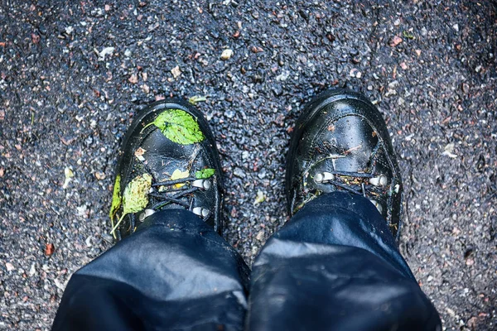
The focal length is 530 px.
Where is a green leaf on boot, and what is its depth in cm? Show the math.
Pixel: (179, 127)
Edge pixels: (157, 116), (204, 138)
Size in pixels = √((204 − 157)² + (138 − 116)²) = 52 px
Physical size ≈ 5.1 cm
Depth = focal length × physical size ÷ size in pixels = 530 × 5.1 ÷ 52 = 52.0 cm
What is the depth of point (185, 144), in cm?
52.9
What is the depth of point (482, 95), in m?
0.552
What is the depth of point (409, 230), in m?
0.556
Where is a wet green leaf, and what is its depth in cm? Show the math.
Pixel: (134, 197)
Edge pixels: (112, 234), (147, 174)
Size in pixels = √((147 − 112)² + (234 − 174)²) = 69 px
Physical size ≈ 7.0 cm
Depth = focal length × physical size ÷ size in pixels = 530 × 7.0 ÷ 69 = 53.8 cm
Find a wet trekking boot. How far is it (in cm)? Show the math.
Pixel: (344, 155)
Edge pixels: (304, 109), (398, 233)
Size in pixels = √((398 − 304)² + (233 − 109)²) = 156 px
Physical size ≈ 15.6 cm
Depth = focal length × physical size ÷ size in pixels = 530 × 15.6 ÷ 156 = 53.0 cm
